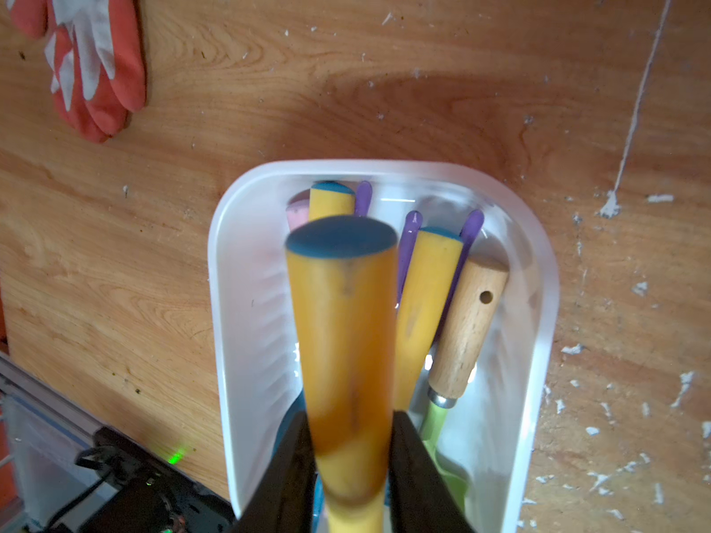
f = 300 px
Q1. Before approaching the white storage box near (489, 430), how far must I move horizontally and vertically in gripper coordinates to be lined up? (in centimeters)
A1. right 8.4; down 9.0

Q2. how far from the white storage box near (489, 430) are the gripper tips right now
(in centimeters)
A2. 13.9

